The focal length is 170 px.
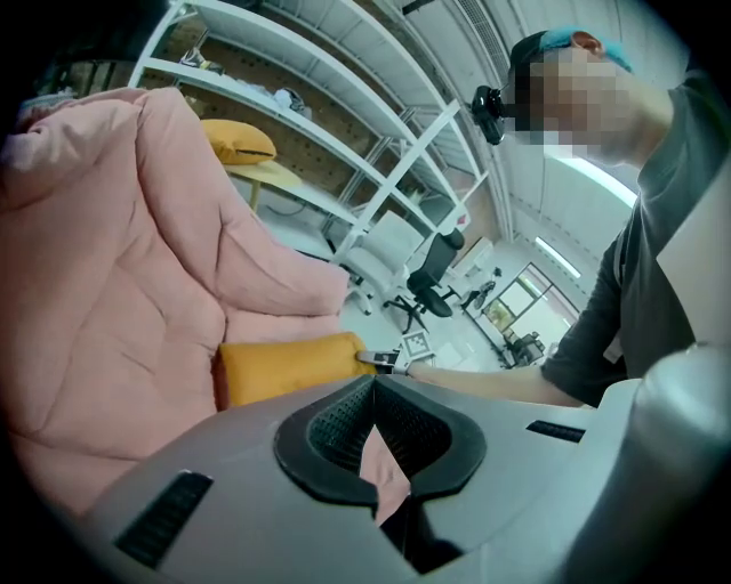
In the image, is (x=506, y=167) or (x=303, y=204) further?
(x=506, y=167)

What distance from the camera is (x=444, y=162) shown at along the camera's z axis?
1.994 m

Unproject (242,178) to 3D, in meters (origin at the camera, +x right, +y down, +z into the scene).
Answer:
(-1.216, -1.078, 1.239)

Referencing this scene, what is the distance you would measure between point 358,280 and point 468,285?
3.841 m

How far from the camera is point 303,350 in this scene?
38.5 cm

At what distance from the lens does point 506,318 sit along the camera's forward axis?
4.489 meters

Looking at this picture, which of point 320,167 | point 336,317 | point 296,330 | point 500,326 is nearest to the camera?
point 296,330

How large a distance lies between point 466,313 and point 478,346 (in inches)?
65.25

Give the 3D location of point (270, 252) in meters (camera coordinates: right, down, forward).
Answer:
(-0.254, -0.099, 0.395)

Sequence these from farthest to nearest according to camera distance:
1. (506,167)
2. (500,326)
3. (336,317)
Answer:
(500,326) → (506,167) → (336,317)

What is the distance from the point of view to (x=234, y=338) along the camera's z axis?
1.156ft

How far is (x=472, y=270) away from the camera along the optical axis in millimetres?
4600

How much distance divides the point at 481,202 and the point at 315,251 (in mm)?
3560

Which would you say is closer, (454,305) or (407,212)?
(407,212)

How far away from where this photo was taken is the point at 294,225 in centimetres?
162.9

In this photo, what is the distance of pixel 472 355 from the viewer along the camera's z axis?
2.876 metres

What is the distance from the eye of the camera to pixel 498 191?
261.1 cm

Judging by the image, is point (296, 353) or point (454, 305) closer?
point (296, 353)

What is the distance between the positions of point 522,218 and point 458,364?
12.950ft

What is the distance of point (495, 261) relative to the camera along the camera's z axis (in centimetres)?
478.4

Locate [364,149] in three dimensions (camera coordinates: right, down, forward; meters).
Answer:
(-0.065, -1.556, 1.576)

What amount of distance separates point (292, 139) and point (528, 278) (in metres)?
6.325

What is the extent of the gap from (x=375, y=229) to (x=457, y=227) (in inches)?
55.90
